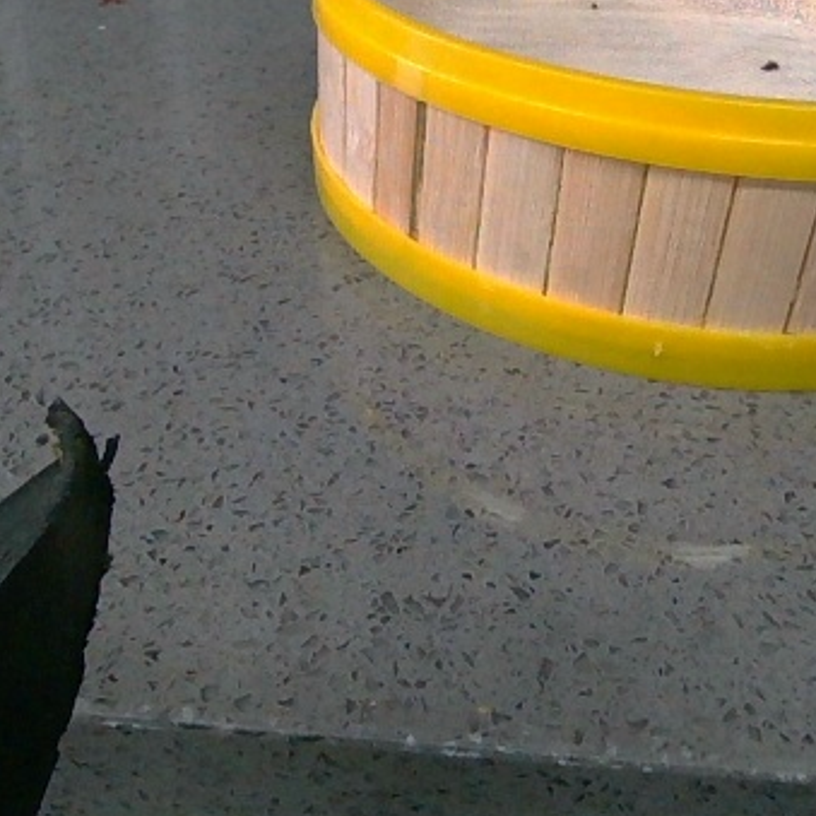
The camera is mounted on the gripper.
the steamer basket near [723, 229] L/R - Right
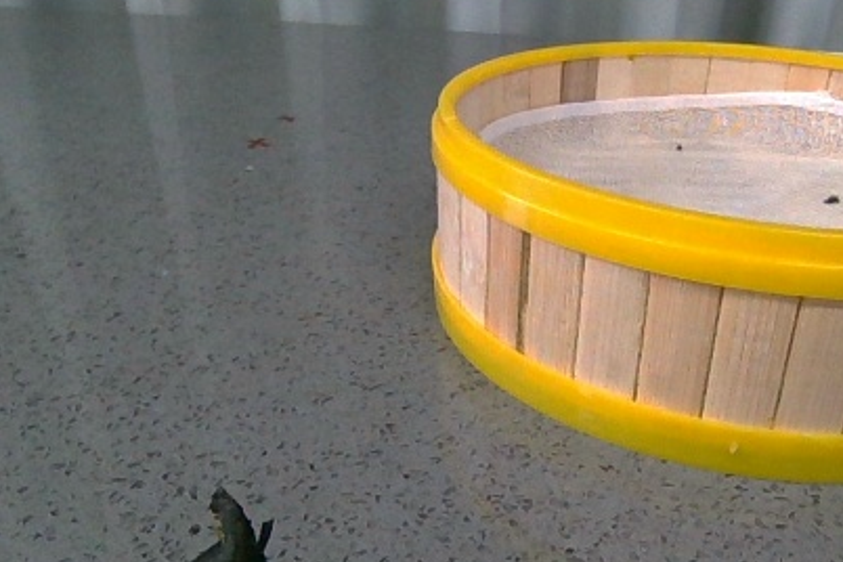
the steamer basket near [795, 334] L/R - Right
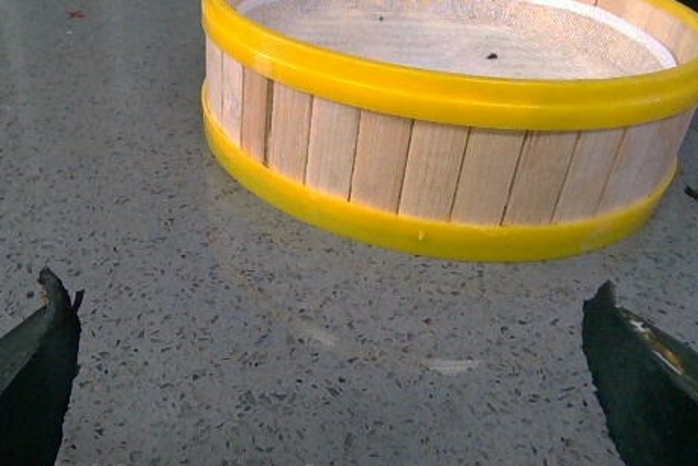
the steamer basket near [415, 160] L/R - Right
